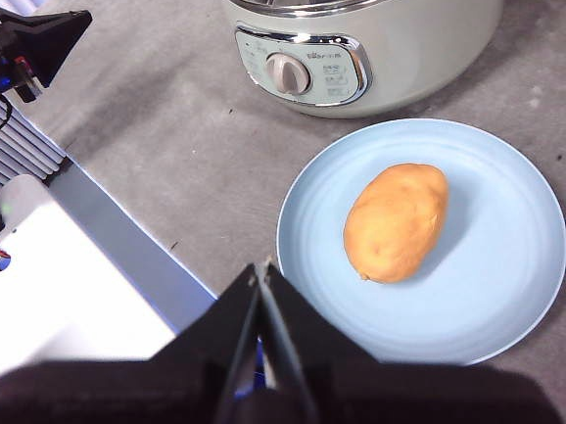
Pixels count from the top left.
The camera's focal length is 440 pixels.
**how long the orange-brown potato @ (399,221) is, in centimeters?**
I make the orange-brown potato @ (399,221) about 9.2 centimeters.

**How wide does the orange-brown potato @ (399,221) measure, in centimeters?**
That'd be about 6.0 centimeters.

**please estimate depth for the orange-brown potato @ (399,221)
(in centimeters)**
That's 29.4 centimeters.

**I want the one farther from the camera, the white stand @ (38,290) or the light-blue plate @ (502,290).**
The white stand sits farther back.

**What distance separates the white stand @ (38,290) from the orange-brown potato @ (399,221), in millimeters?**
That's roughly 352 millimeters.

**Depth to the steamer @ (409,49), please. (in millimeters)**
It's roughly 330 millimeters from the lens.

